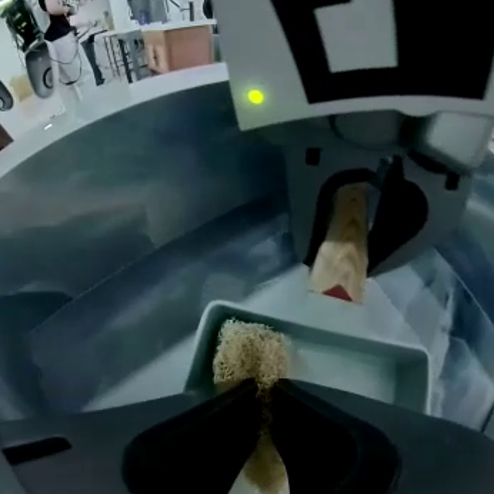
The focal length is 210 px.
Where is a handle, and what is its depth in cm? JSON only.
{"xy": [341, 257], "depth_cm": 14.3}
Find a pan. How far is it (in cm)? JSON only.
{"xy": [346, 374], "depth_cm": 15.3}
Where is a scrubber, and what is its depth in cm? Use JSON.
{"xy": [247, 351], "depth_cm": 12.3}
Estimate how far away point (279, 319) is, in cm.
13.3
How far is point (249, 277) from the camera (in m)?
0.178
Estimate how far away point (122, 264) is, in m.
0.160
